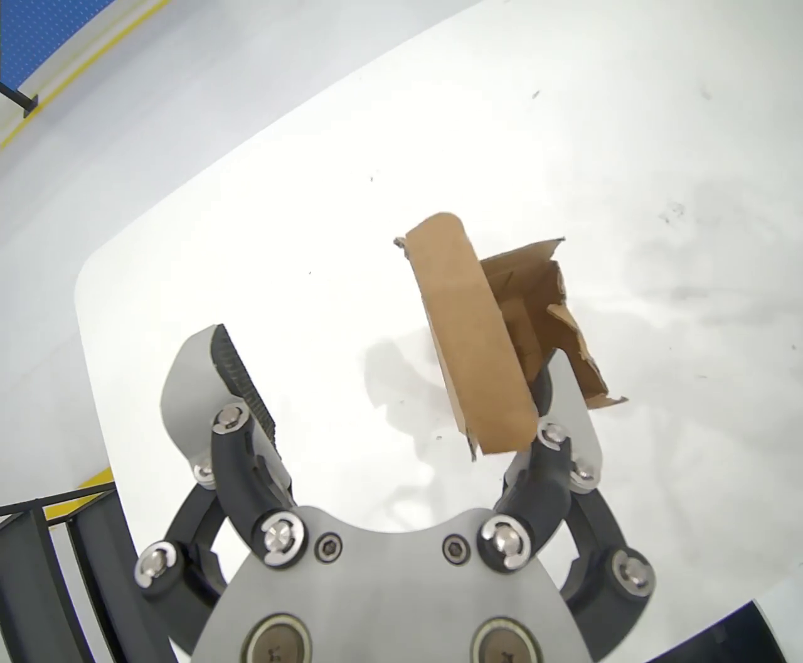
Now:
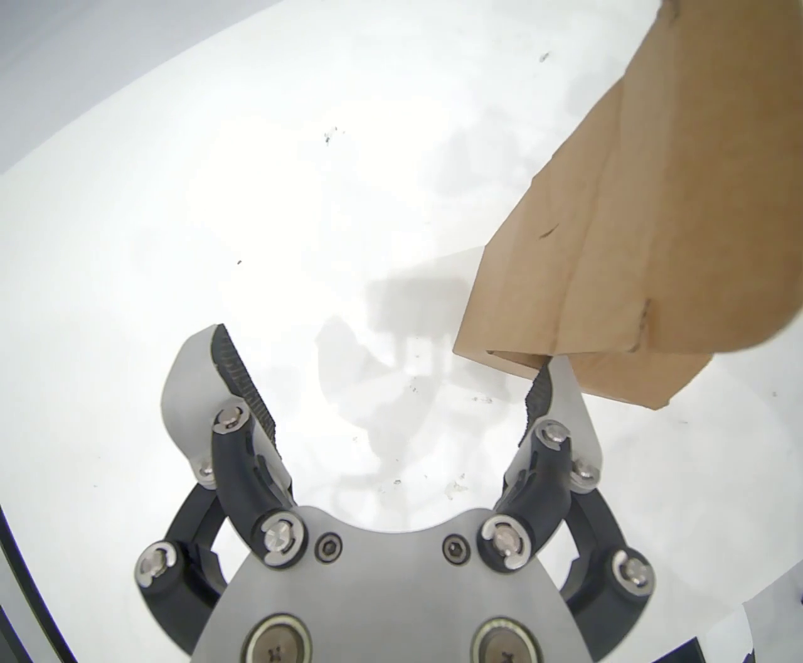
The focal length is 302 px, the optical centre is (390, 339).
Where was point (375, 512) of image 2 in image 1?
[421, 464]
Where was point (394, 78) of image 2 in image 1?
[419, 128]
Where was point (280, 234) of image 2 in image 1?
[339, 249]
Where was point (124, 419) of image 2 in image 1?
hidden
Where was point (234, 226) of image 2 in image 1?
[306, 246]
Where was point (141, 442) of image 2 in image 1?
hidden
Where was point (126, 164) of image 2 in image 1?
[227, 210]
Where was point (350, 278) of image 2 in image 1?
[393, 276]
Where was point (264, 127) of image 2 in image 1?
[325, 175]
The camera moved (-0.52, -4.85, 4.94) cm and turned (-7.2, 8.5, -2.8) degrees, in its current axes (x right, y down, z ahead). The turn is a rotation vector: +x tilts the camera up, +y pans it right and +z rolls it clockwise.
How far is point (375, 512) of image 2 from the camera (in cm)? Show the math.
Same point in image 1: (421, 464)
Lens distortion: small
Corrected for the turn = (421, 464) rotated by (7.2, -8.5, 2.8) degrees = (371, 421)
Disparity in y = 421 − 512 = -91 px
Pixels from centre = 421 − 339 = 82 px
Depth = (focal length × move down − pixels from centre × move ahead) ÷ disparity = (302 × (-4.85) − 82 × 4.94) ÷ (-91) = (-1464.7 − 405.08) ÷ (-91) = -1869.78 ÷ (-91) = 20.5 cm
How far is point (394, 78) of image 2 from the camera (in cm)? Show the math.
Same point in image 1: (419, 128)
Lens distortion: too large to triangulate
Depth ≈ 21.7 cm
